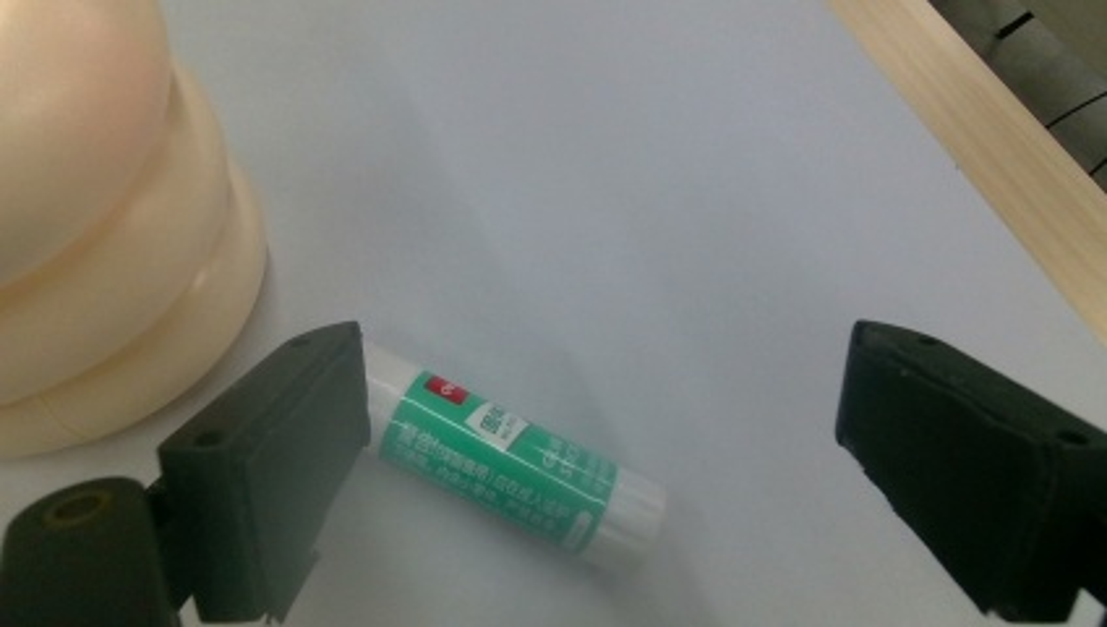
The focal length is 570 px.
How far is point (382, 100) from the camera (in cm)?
20.6
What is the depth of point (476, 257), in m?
0.186
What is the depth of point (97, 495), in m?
0.061
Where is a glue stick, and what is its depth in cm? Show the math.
Location: (586, 502)
Edge pixels: (480, 501), (521, 420)
Size in pixels = sqrt((521 - 480)**2 + (501 - 420)**2) = 91 px
True size ~ 2.2 cm
Distance from the camera = focal length * true size / size in pixels = 570 * 2.2 / 91 = 13.8 cm
